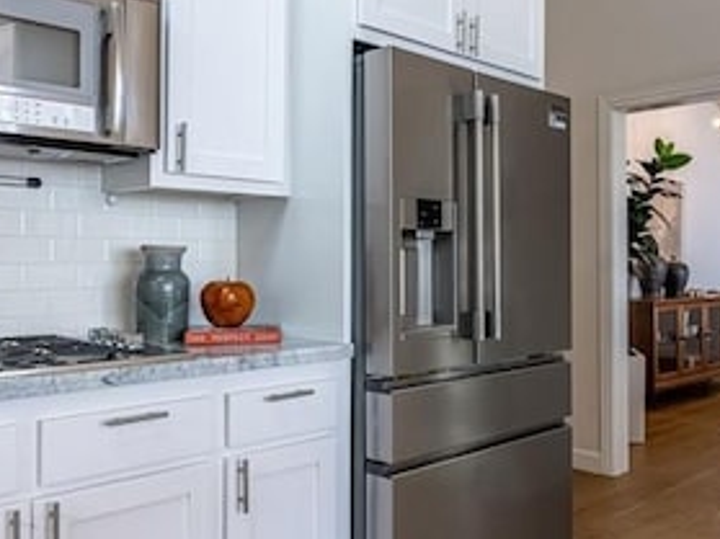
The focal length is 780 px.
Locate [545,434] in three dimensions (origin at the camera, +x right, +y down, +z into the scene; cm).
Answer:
(69, 60, 278)

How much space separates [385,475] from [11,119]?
1377 millimetres

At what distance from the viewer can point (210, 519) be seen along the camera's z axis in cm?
212

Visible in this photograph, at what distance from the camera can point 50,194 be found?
8.19ft

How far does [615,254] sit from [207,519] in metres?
2.90

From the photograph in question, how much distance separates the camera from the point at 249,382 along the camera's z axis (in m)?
2.20

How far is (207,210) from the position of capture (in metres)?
2.81

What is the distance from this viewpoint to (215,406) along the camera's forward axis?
213cm

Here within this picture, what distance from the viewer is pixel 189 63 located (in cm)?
241

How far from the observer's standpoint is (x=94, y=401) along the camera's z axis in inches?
75.7

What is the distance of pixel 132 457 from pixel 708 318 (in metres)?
5.78

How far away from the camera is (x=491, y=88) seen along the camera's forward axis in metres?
2.55

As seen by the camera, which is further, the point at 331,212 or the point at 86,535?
the point at 331,212

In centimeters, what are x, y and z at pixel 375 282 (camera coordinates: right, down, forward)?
(6, 4, 234)

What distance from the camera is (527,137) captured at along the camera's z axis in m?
2.68

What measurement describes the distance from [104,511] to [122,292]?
2.85 feet

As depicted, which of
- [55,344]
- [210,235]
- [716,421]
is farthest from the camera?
[716,421]

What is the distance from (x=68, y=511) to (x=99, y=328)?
77 centimetres

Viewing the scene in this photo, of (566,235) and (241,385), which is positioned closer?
(241,385)

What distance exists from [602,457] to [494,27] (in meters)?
2.59

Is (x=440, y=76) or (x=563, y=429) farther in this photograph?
(x=563, y=429)

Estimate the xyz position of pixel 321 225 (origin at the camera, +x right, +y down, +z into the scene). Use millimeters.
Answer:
(-107, -136, 2486)

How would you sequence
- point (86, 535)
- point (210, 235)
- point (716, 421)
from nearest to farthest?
point (86, 535) → point (210, 235) → point (716, 421)
